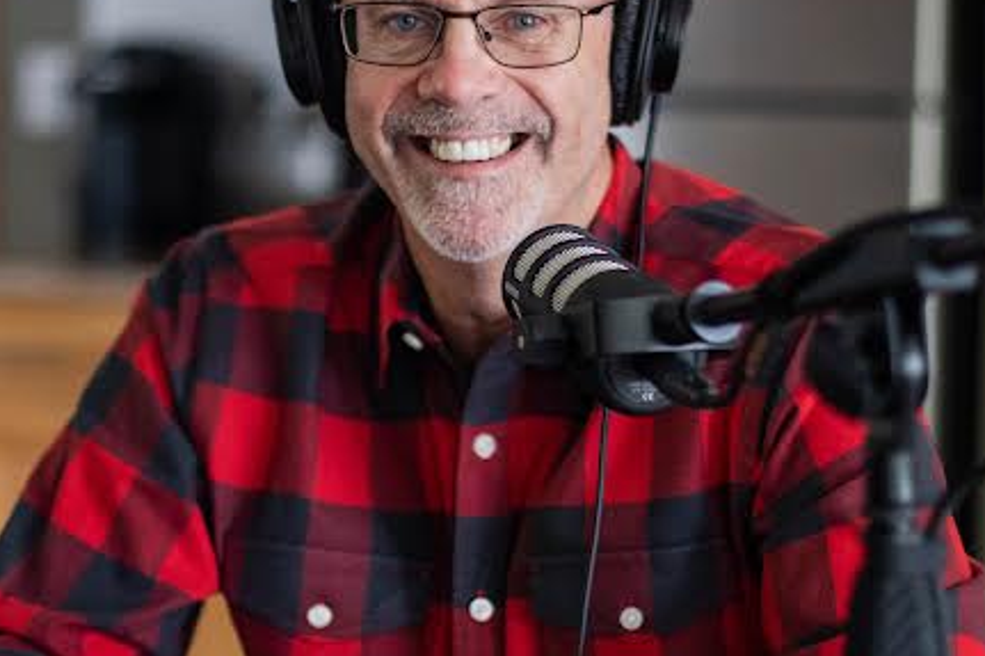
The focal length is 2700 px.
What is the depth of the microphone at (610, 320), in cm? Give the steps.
Edges: (505, 270), (724, 395)
Actual span parallel to the image plane ~ 11.0 cm
Span in the image = sqrt((724 - 505)**2 + (395 - 270)**2) = 252 px
Distance = focal length * actual span / span in the image = 2700 * 11.0 / 252 = 117.9 cm
